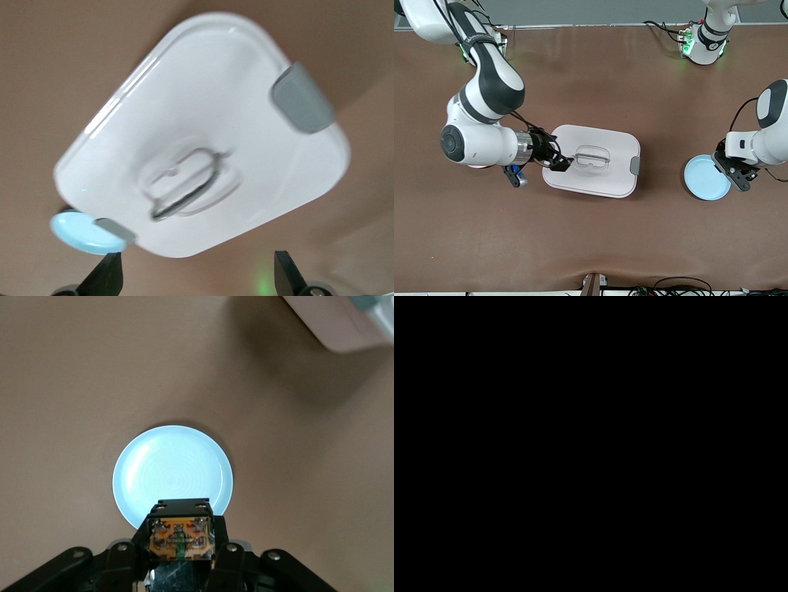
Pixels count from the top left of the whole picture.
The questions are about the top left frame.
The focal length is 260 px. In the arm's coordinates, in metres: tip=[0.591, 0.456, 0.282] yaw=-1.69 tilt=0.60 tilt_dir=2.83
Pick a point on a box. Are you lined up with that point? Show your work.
Box: at (199, 127)
Spot straight below the gripper: (218, 140)
Error right in the image: about -0.019 m
Error up in the image: about 0.014 m
Image right, in the arm's axes = (cos(yaw), sin(yaw)) = (cos(-1.69), sin(-1.69)) = (-0.119, -0.993)
Image up, in the arm's axes = (-sin(yaw), cos(yaw)) = (0.993, -0.119)
Move = error right * image right + error up * image up = -0.019 * (-0.119, -0.993) + 0.014 * (0.993, -0.119) = (0.016, 0.017) m
New position = tip + move = (0.591, 0.456) + (0.016, 0.017) = (0.607, 0.473) m
Distance to move = sqrt(0.016^2 + 0.017^2) = 0.023 m
Lined up (within 0.02 m)? 0.023 >= 0.02, so no
